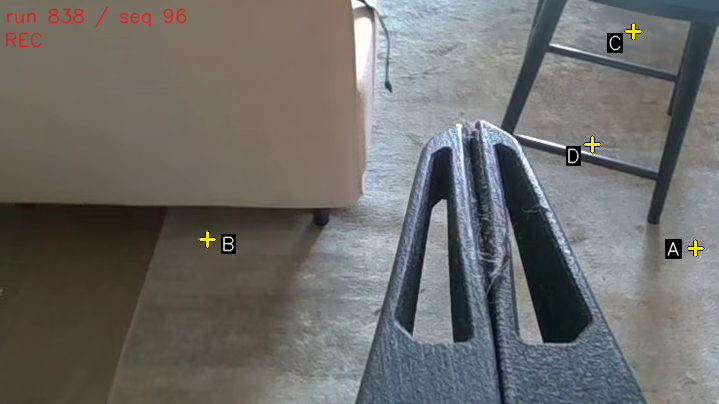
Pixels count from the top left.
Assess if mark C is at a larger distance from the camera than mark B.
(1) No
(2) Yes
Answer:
2
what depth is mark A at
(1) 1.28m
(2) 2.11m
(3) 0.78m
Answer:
1
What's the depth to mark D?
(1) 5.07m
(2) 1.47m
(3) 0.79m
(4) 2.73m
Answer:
2
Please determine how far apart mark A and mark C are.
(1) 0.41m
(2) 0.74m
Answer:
2
